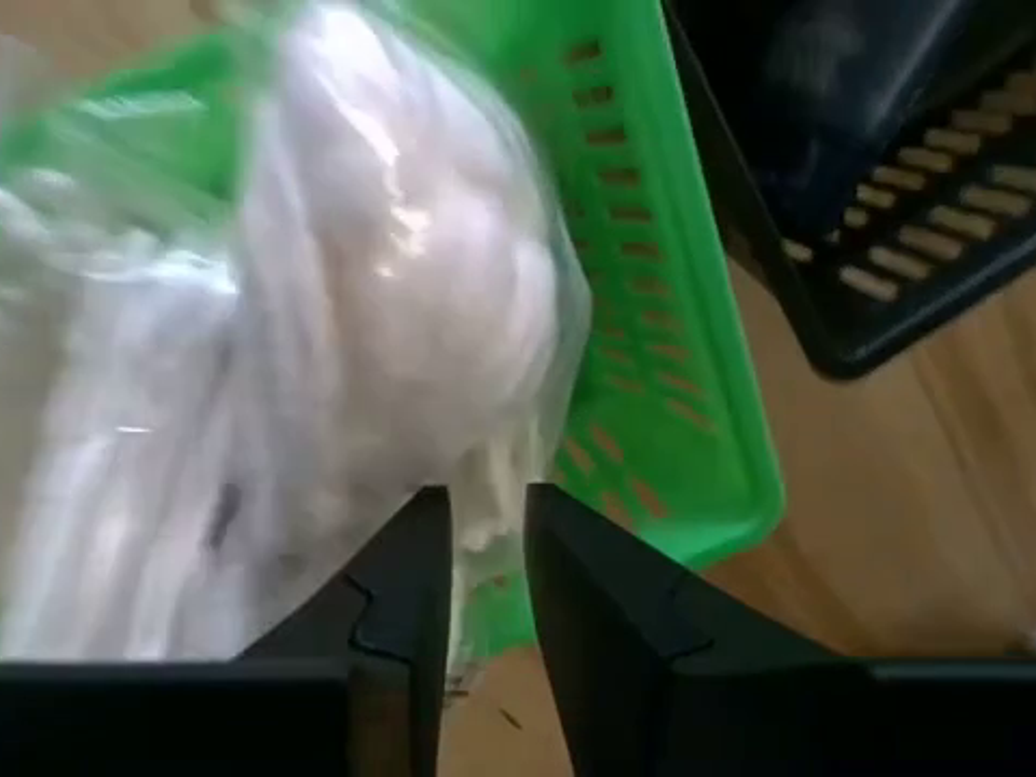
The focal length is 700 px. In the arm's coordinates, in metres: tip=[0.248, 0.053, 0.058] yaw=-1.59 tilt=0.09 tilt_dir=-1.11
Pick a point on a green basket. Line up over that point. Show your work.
Green basket: at (668, 460)
Going straight down, the gripper lands at: (496, 500)
Offset right in the picture ≈ 0.039 m
Offset up in the picture ≈ -0.005 m (as if seen from straight overhead; perspective puts the point's pixel above the landing spot)
Picture right, in the arm's axes = (cos(yaw), sin(yaw)) = (cos(-1.59), sin(-1.59)) = (-0.019, -1.000)
Picture up, in the arm's axes = (-sin(yaw), cos(yaw)) = (1.000, -0.019)
Move = offset right * picture right + offset up * picture up = 0.039 * (-0.019, -1.000) + (-0.005) * (1.000, -0.019) = (-0.006, -0.039) m
Target = tip + move = (0.248, 0.053) + (-0.006, -0.039) = (0.242, 0.014) m
Length of the move = sqrt((-0.006)^2 + (-0.039)^2) = 0.039 m
Lined up to begin with (within 0.02 m)? 0.039 >= 0.02, so no
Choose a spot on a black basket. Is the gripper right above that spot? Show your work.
Black basket: at (985, 193)
Going straight down, the gripper lands at: (496, 500)
Offset right in the picture ≈ 0.100 m
Offset up in the picture ≈ 0.046 m
Picture right, in the arm's axes = (cos(yaw), sin(yaw)) = (cos(-1.59), sin(-1.59)) = (-0.019, -1.000)
Picture up, in the arm's axes = (-sin(yaw), cos(yaw)) = (1.000, -0.019)
Move = offset right * picture right + offset up * picture up = 0.100 * (-0.019, -1.000) + 0.046 * (1.000, -0.019) = (0.044, -0.101) m
Target = tip + move = (0.248, 0.053) + (0.044, -0.101) = (0.292, -0.048) m
Length of the move = sqrt(0.044^2 + (-0.101)^2) = 0.110 m
Lined up (within 0.02 m)? 0.110 >= 0.02, so no
